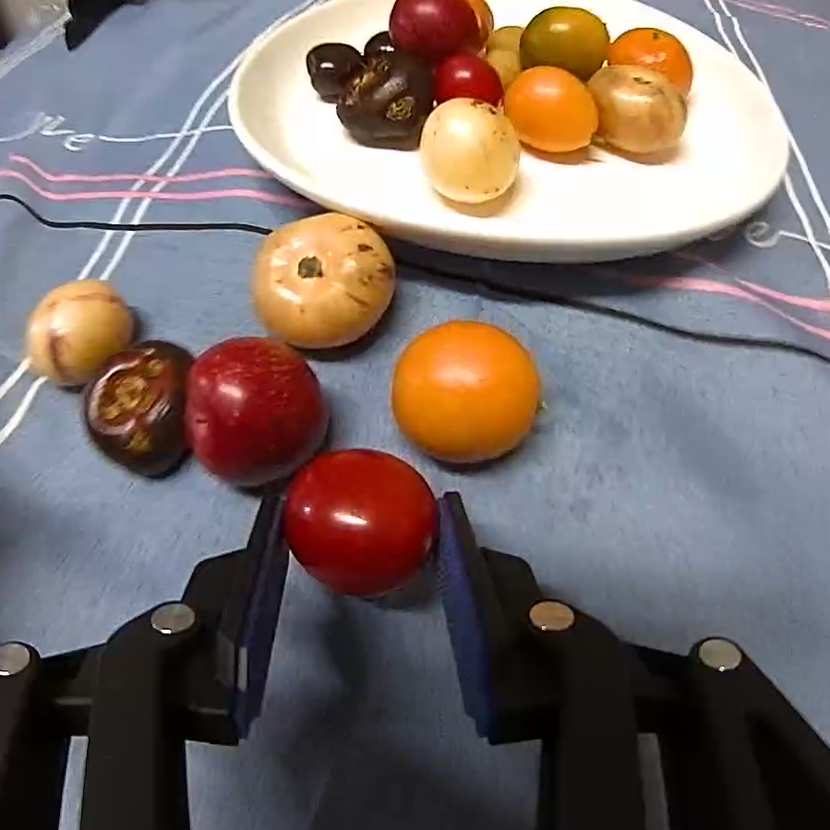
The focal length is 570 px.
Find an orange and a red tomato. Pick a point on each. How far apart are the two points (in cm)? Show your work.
Orange: pixel (464, 390), depth: about 13.4 cm
Red tomato: pixel (359, 520), depth: about 10.5 cm
Gap in the image plane: about 3.4 cm
Depth gap = 13.4 - 10.5 = 2.9 cm
Total distance = sqrt(gap in the image plane^2 + depth gap^2) = sqrt(3.4^2 + 2.9^2) = 4.5 cm
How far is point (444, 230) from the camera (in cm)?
16.1
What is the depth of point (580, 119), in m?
0.197
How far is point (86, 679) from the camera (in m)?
0.066
